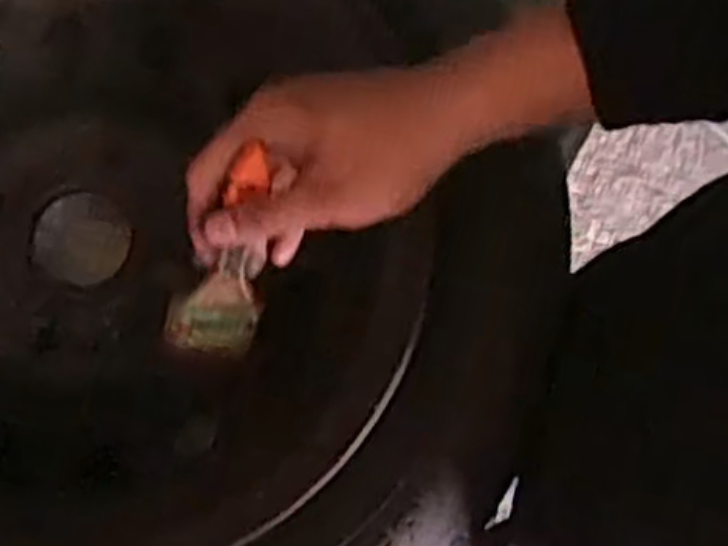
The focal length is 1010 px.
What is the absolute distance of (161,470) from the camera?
544mm

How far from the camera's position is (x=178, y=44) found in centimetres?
58.0

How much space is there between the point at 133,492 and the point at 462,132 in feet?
0.856

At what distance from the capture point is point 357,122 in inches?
17.75

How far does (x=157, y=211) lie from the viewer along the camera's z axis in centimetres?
59.1

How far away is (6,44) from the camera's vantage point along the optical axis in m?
0.606

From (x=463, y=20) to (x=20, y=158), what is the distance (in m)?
0.265

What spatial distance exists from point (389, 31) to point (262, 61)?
0.075 m

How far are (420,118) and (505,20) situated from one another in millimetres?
138

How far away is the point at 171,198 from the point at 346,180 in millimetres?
176

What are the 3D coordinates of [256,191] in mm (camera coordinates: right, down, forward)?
(-49, -38, 459)

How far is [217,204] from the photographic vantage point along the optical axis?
0.461m

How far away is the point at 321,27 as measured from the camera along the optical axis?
0.560 metres

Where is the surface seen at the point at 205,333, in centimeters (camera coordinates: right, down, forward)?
(-8.5, 3.2, 53.5)

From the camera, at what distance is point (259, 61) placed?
0.577 metres

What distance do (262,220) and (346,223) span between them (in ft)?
0.126

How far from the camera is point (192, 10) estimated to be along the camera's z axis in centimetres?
57.0

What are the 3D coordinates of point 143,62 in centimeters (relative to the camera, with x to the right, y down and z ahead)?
(-13.1, -12.5, 58.7)
